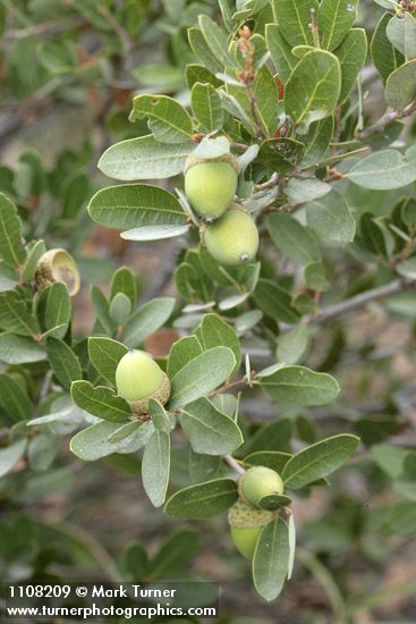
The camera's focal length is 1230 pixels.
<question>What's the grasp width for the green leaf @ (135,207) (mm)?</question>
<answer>About 14 mm</answer>
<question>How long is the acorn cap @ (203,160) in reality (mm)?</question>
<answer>About 16 mm</answer>
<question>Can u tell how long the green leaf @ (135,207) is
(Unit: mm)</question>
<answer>About 30 mm</answer>
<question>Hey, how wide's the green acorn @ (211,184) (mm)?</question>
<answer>About 18 mm</answer>
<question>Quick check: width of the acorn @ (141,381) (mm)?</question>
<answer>About 15 mm</answer>
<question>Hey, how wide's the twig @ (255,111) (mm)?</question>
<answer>About 2 mm</answer>
